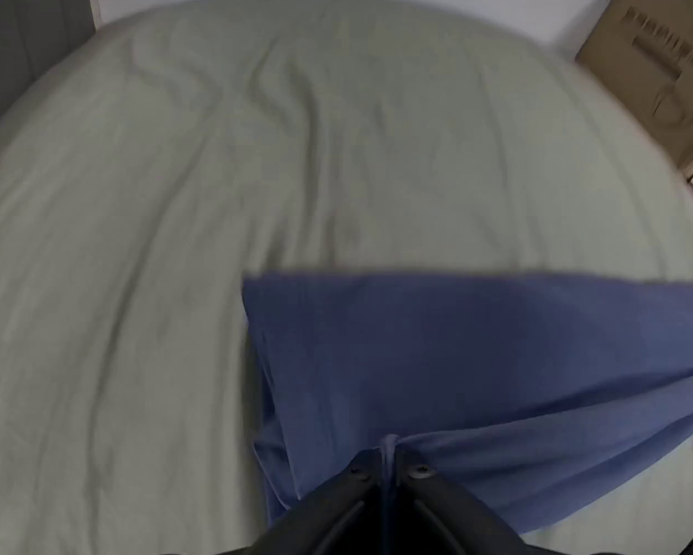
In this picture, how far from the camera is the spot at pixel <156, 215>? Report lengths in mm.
192 millimetres
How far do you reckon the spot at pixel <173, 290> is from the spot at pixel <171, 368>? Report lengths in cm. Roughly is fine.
5 centimetres
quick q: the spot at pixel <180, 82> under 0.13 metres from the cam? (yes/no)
no
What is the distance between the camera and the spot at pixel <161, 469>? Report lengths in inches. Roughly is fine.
5 inches
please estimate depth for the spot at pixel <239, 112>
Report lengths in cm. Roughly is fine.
25 centimetres
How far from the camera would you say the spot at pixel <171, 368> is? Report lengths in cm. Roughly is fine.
15 centimetres
